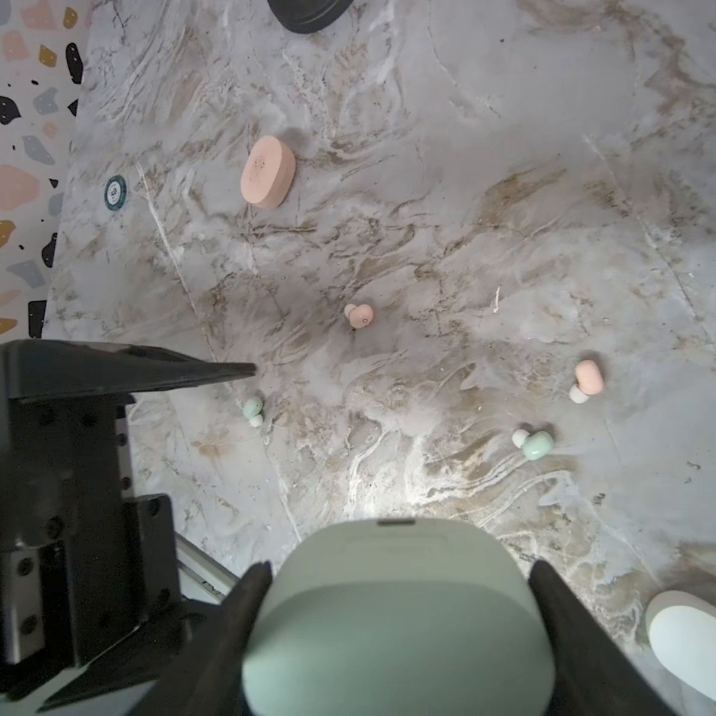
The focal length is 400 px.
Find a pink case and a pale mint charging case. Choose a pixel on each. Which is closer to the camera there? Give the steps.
Pink case: at (267, 172), depth: about 36.2 cm
Pale mint charging case: at (394, 625), depth: about 7.2 cm
Depths: 7.2 < 36.2
Closer: pale mint charging case
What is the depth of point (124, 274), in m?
0.49
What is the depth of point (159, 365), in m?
0.15
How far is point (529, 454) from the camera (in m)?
0.28
